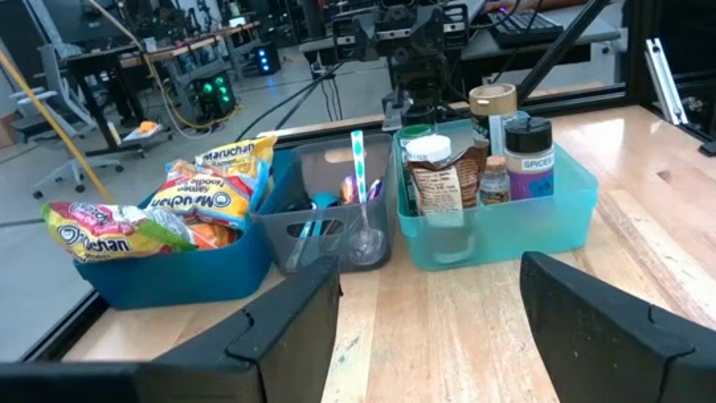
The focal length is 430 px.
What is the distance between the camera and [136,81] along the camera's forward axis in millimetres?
4421

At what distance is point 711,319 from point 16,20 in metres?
5.355

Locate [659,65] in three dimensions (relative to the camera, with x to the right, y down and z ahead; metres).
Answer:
(0.466, -0.211, 0.621)

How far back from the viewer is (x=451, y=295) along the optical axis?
37.9 centimetres

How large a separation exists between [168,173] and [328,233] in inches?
9.67

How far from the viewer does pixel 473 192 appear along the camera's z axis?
0.382 meters

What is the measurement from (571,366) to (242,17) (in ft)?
16.842

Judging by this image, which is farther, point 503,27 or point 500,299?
point 503,27

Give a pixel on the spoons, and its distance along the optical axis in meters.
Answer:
[359, 175], 0.508 meters

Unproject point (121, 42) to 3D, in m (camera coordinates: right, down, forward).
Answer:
(-2.195, -1.479, 4.080)

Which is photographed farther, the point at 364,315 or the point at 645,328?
the point at 364,315

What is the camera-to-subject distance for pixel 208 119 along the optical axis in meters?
4.715

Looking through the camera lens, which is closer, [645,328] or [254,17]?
[645,328]

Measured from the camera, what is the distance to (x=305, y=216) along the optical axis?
42.4 cm

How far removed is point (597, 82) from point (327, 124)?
54.2 centimetres

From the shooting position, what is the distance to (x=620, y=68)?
73.8cm

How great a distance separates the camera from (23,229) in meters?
3.171

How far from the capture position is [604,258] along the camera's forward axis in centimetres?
37.6

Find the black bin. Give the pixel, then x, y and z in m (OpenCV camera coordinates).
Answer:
(324, 233), at (-0.032, 0.032, 0.436)
